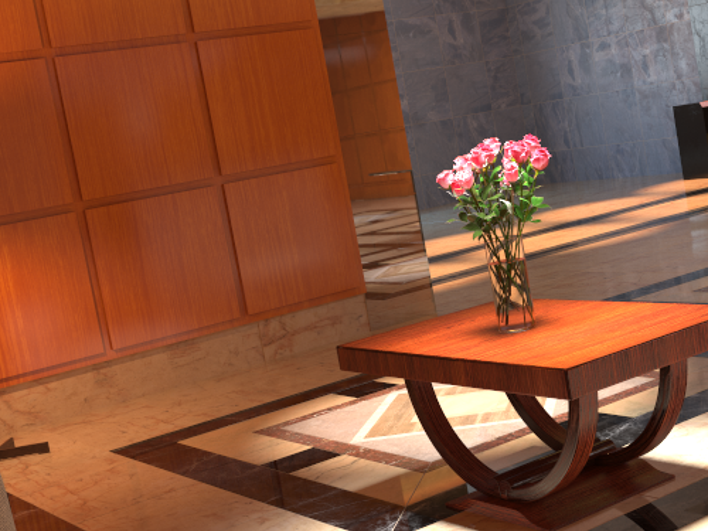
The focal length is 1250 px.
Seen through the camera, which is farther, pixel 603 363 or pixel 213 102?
pixel 213 102

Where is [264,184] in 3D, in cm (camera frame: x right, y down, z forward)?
(-51, -46, 724)

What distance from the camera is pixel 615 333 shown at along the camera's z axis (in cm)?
352

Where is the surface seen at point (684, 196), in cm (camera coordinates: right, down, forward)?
(333, -70, 1240)

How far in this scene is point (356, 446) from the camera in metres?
4.97

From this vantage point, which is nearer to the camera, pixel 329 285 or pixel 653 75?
pixel 329 285

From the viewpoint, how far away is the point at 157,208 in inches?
272

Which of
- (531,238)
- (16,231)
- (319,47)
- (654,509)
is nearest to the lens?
(654,509)

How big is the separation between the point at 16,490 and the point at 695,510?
2.98m

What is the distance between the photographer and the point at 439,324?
13.8ft

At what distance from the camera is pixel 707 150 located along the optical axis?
13.8 meters

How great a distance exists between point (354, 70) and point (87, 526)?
378cm

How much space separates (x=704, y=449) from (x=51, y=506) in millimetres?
2500

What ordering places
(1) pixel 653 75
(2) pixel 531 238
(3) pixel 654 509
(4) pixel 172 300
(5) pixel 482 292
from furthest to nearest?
(1) pixel 653 75
(2) pixel 531 238
(5) pixel 482 292
(4) pixel 172 300
(3) pixel 654 509

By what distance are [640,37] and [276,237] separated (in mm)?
9491

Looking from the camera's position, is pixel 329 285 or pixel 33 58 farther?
pixel 329 285

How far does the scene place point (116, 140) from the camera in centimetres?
680

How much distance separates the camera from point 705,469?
3851 millimetres

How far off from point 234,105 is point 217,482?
9.42 feet

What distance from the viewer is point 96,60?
6.74m

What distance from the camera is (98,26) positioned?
265 inches

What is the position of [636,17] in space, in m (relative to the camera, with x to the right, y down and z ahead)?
(3.54, -3.11, 15.44)

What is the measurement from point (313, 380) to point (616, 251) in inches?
140
